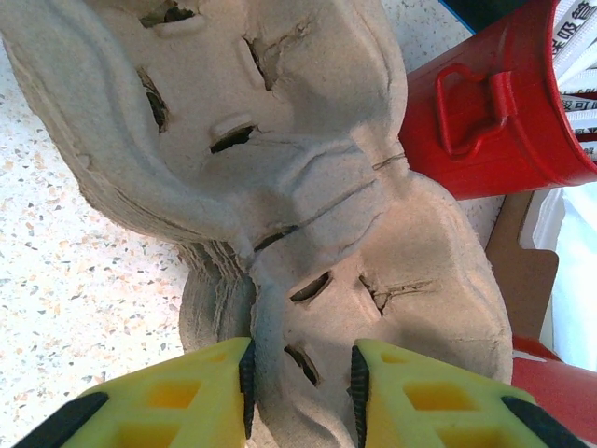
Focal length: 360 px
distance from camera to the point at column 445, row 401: 7 cm
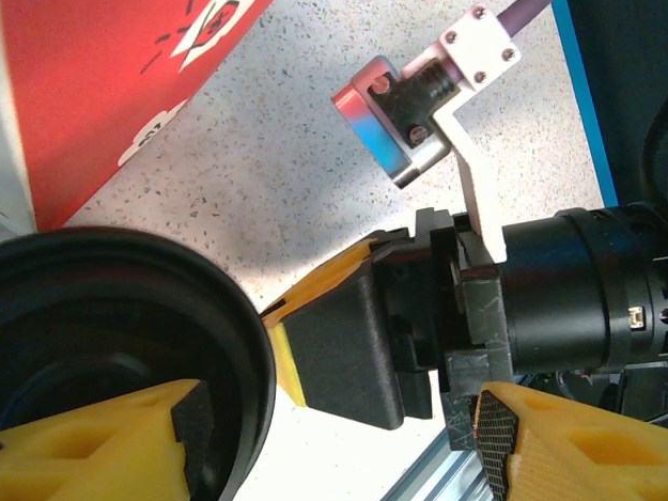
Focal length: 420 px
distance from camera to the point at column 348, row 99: 13 cm
